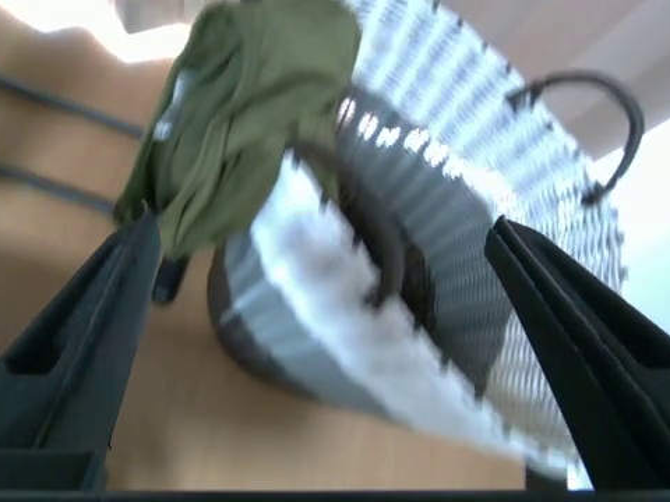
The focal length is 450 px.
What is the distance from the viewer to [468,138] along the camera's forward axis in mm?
567

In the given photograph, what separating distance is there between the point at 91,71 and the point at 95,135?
0.141 metres

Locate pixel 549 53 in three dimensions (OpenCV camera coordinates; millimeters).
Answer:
(344, -317, 747)

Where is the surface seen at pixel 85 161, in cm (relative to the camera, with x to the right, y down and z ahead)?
(-40.9, -14.8, 70.4)

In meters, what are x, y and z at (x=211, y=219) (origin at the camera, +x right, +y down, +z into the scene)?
(-0.106, -0.027, 0.382)

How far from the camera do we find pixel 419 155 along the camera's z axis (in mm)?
623

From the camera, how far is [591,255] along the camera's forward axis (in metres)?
0.473

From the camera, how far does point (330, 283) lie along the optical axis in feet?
1.168

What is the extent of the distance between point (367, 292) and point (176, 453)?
46.9 centimetres

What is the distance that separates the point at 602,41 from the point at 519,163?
340mm

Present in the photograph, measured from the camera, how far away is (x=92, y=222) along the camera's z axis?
2.220 ft

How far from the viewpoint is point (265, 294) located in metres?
0.460

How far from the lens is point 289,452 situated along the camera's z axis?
2.239 ft

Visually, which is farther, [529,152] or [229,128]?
[529,152]

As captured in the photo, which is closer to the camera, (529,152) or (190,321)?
(529,152)

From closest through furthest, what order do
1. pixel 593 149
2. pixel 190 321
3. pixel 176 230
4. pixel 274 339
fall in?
pixel 176 230, pixel 274 339, pixel 190 321, pixel 593 149

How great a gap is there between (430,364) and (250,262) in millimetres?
218

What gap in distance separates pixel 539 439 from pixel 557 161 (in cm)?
29.7

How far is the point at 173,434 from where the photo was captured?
2.059 ft

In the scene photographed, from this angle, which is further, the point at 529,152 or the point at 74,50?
the point at 74,50

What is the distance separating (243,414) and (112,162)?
466 mm

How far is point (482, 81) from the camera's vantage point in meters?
0.516

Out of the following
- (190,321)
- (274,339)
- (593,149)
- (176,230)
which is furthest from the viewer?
(593,149)
